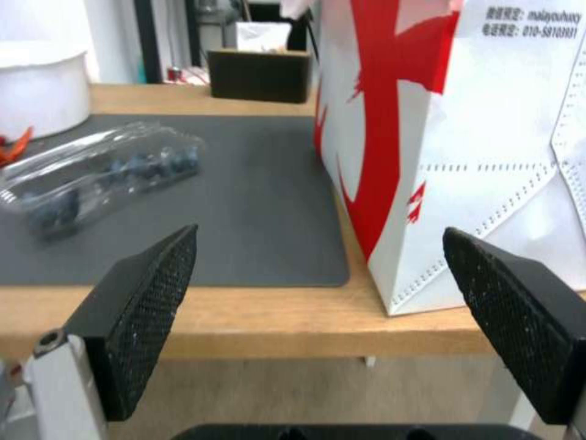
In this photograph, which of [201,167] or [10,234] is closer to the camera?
[10,234]

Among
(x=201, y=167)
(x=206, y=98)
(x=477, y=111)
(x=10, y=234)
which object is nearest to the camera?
(x=477, y=111)

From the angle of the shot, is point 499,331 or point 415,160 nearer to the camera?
point 499,331

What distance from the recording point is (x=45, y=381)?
61mm

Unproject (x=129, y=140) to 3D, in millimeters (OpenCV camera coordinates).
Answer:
(-230, -88, 411)

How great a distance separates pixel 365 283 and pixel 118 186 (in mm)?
310

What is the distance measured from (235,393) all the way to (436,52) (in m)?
1.10

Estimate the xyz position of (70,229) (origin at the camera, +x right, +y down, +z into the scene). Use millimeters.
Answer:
(-235, 5, 309)

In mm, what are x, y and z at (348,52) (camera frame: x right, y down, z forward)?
(46, -105, 239)

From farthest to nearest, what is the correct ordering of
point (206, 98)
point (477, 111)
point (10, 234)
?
point (206, 98) > point (10, 234) > point (477, 111)

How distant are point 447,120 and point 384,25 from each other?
0.215 ft

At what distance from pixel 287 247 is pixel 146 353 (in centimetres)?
20.2

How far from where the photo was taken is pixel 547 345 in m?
0.07

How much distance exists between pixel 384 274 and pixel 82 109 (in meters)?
0.58

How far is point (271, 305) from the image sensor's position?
22.7 cm

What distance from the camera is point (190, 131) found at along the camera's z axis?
51.8 cm

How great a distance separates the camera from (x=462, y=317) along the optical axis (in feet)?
0.69

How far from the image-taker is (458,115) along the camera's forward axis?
0.507 ft

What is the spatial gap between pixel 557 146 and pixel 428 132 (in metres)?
0.08

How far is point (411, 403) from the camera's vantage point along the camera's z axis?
1.07m

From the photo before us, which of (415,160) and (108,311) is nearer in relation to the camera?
(108,311)

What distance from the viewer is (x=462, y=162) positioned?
164mm

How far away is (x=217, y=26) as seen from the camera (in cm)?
168.2
